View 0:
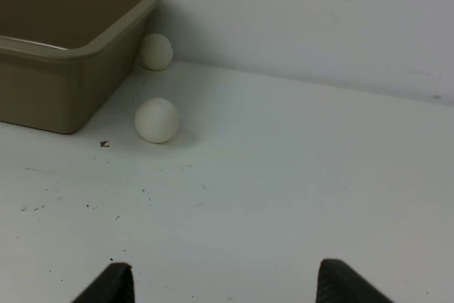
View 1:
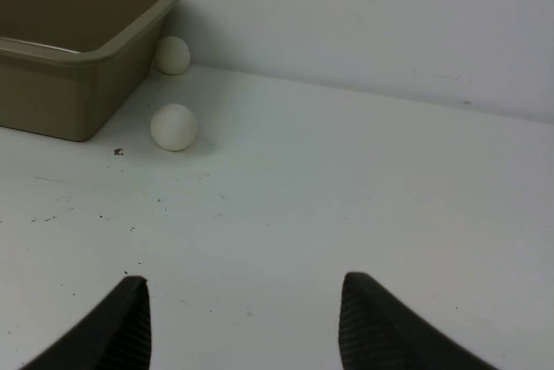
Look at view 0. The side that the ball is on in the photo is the left.
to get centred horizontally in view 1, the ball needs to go right.
